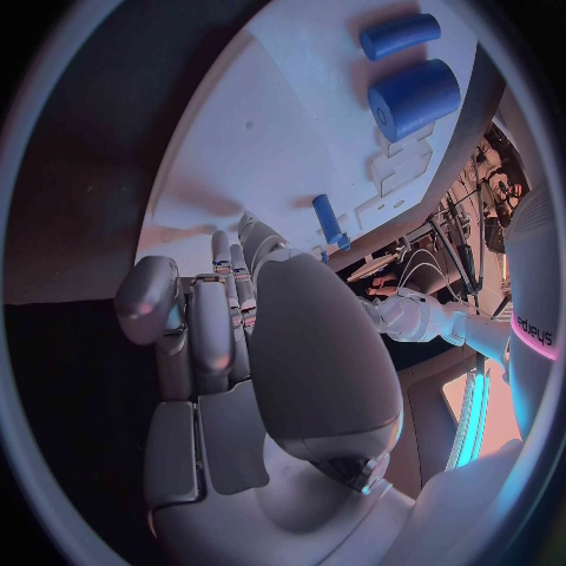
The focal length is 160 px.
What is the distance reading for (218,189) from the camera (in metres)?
0.105

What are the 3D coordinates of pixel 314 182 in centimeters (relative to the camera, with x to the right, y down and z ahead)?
(3.3, -7.5, 13.5)

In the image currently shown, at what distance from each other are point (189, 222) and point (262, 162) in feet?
0.241

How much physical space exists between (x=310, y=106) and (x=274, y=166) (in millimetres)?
44

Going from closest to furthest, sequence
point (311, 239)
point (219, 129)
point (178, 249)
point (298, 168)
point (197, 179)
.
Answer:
point (219, 129), point (197, 179), point (298, 168), point (178, 249), point (311, 239)

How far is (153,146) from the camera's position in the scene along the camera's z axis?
0.201 feet

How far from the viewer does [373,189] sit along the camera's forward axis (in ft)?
0.572

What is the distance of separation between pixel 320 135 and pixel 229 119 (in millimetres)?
63

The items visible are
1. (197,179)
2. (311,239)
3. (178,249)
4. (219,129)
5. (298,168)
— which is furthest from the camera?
(311,239)

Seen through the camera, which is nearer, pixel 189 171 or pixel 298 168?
pixel 189 171

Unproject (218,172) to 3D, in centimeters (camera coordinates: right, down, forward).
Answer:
(-4.1, -5.9, 9.3)

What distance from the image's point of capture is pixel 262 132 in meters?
0.080

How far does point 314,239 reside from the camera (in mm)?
264

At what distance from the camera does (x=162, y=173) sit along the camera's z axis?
0.250ft

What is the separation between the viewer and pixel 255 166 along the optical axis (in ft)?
0.330

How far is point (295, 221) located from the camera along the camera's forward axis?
0.614 feet

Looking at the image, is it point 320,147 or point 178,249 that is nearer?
point 320,147

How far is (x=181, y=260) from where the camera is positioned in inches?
6.61

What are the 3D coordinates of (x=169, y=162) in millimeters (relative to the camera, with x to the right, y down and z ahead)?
(-66, -58, 72)

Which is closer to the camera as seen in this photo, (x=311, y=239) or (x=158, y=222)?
(x=158, y=222)

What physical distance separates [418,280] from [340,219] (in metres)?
1.591

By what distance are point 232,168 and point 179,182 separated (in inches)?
1.44

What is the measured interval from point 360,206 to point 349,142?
120mm
